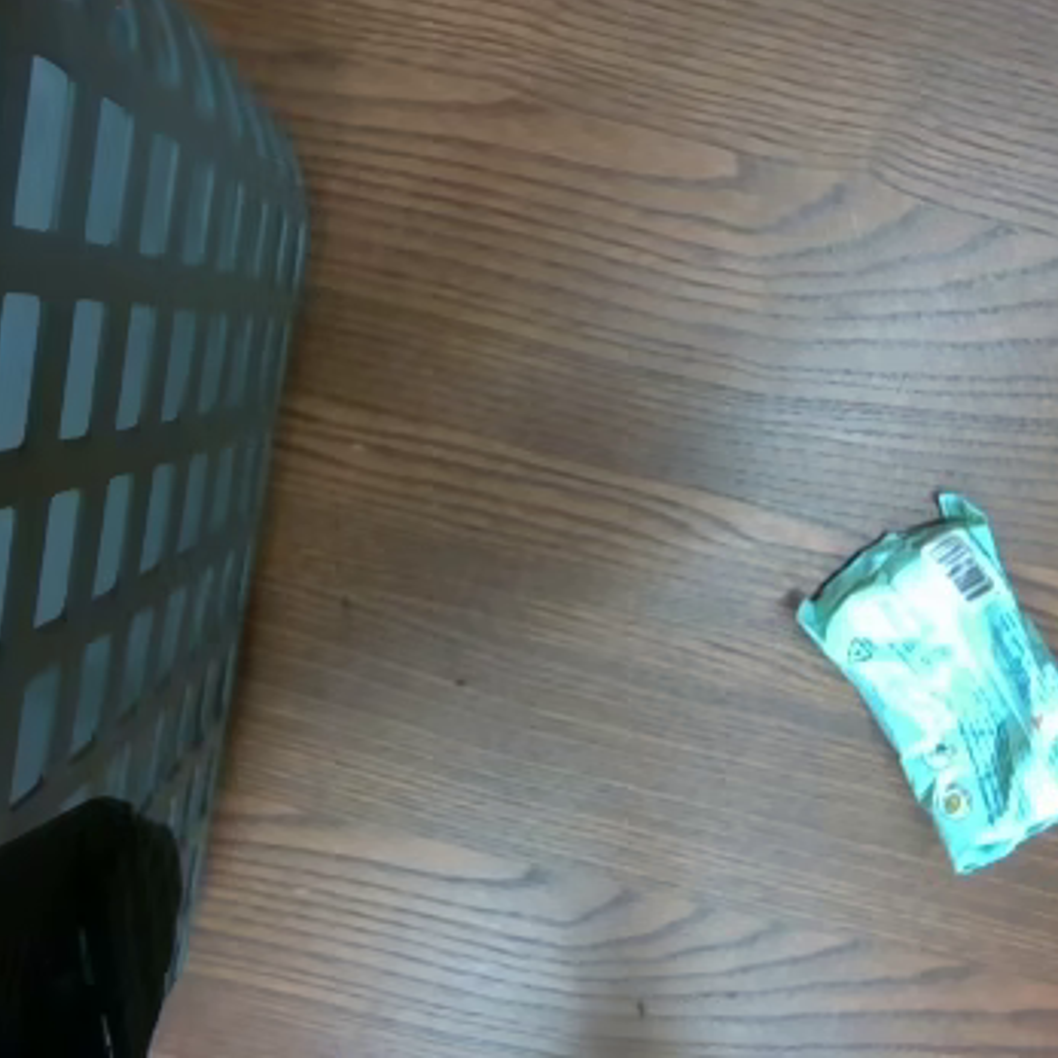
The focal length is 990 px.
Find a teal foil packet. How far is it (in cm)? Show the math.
Location: (916, 620)
Endpoints: (875, 544), (1054, 824)
Size in pixels = sqrt((1054 - 875)^2 + (824 - 544)^2) = 332 px
Actual size: about 11.7 cm
Distance from the camera = focal length * actual size / size in pixels = 990 * 11.7 / 332 = 34.9 cm
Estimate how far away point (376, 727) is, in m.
0.389
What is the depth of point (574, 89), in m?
0.355
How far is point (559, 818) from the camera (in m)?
0.394
